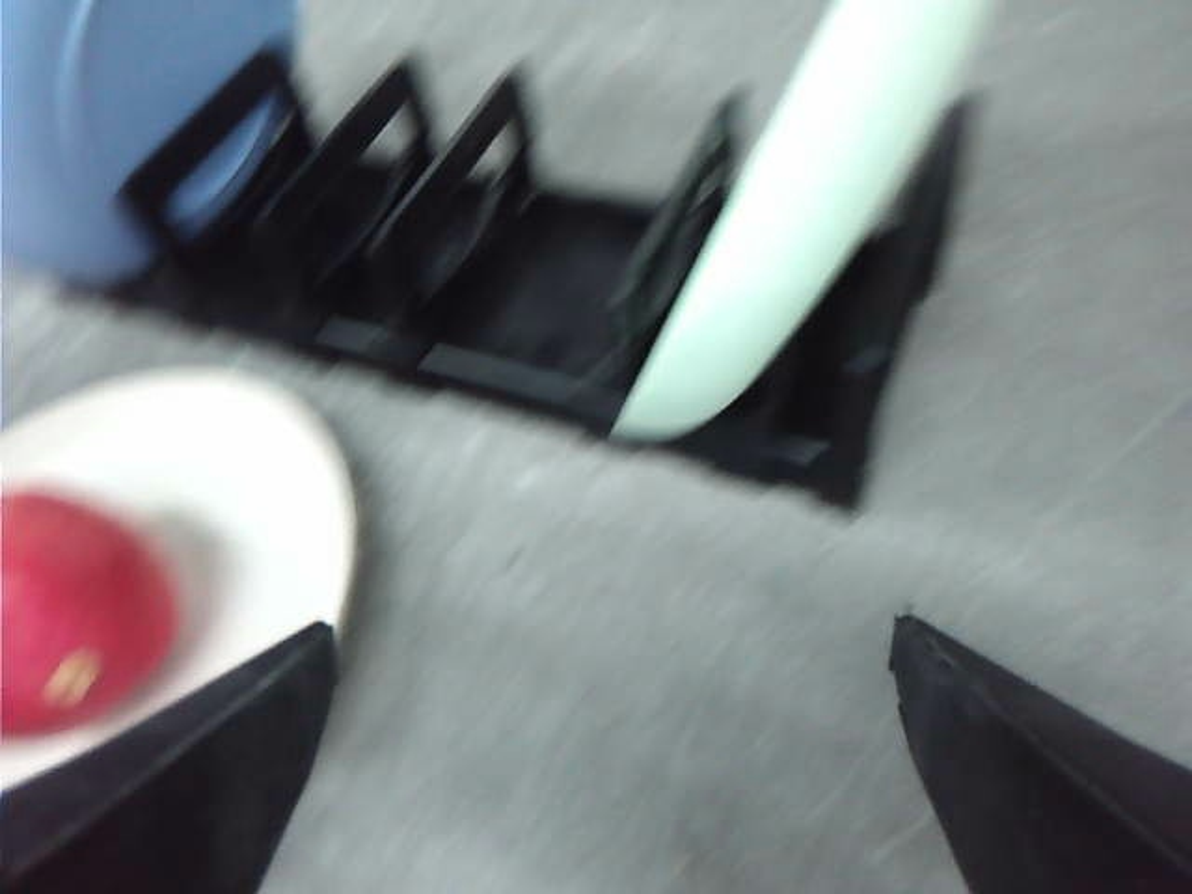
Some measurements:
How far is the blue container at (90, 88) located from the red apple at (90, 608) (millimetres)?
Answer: around 183 mm
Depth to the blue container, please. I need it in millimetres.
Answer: around 298 mm
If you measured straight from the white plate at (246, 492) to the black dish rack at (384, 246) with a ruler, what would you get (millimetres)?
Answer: around 117 mm
